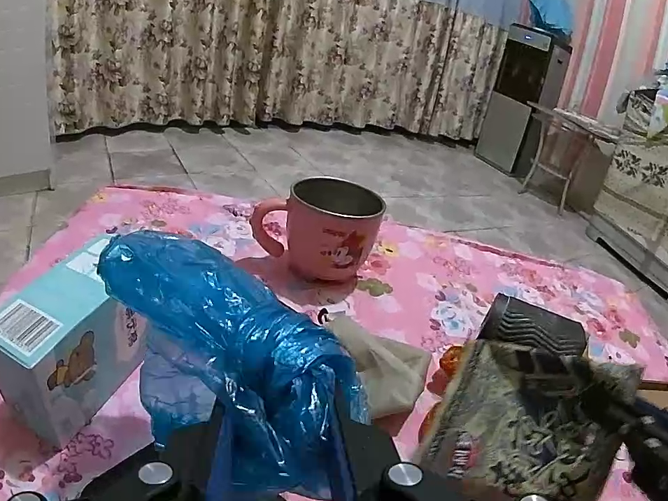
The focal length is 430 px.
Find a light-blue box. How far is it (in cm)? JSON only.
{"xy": [59, 345], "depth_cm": 18.1}
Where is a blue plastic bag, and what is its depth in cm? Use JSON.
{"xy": [222, 339], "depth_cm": 12.5}
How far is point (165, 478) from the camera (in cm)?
7.4
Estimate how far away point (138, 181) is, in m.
1.581
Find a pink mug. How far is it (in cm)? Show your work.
Pixel: (334, 219)
Endpoints: (267, 199), (370, 250)
Span in pixels = sqrt((370 - 267)**2 + (250 - 199)**2) = 115 px
True span ~ 9.2 cm
Distance from the camera = focal length * true span / span in pixels = 430 * 9.2 / 115 = 34.4 cm
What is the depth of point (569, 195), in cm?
226.4
